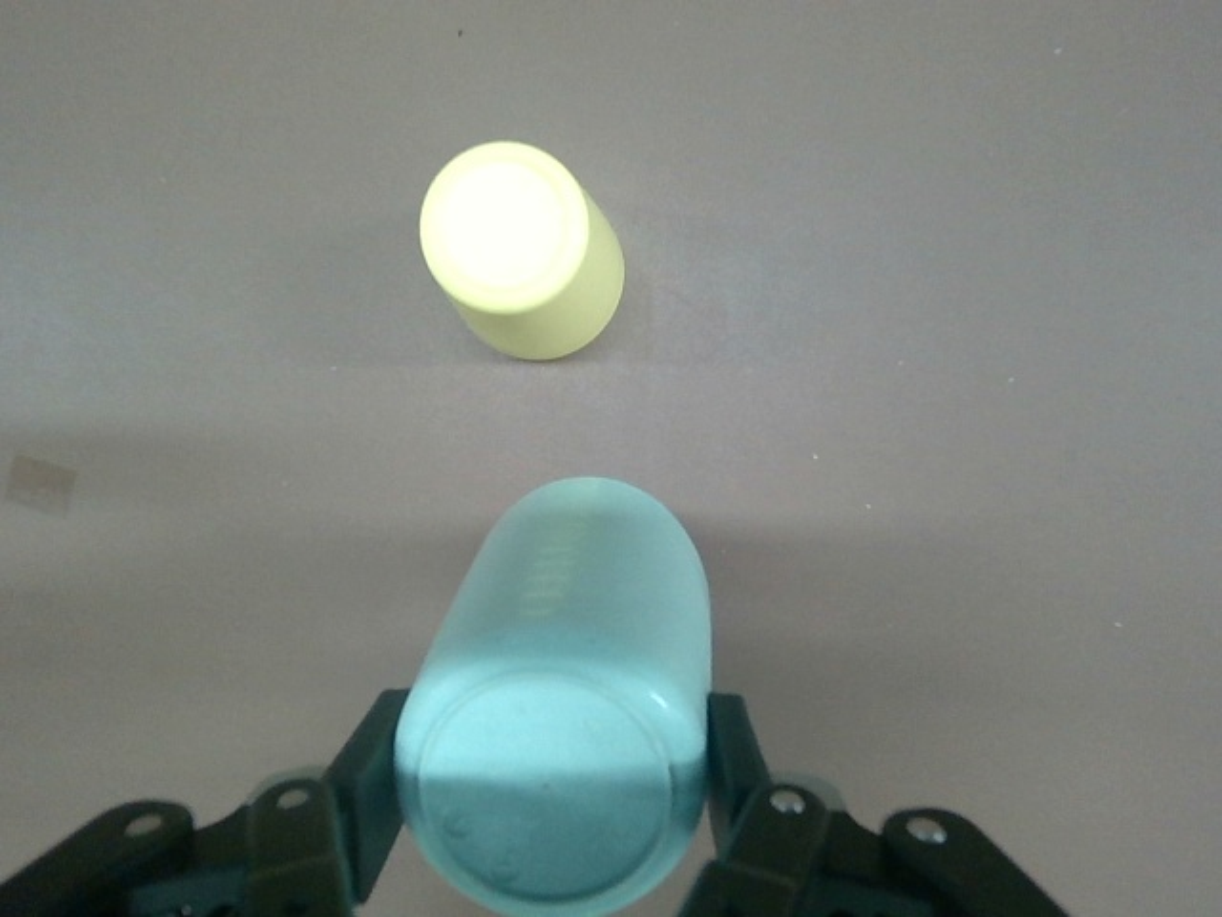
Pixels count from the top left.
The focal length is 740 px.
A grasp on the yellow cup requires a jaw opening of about 5.8 centimeters.
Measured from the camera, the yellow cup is 24.1 centimeters away.
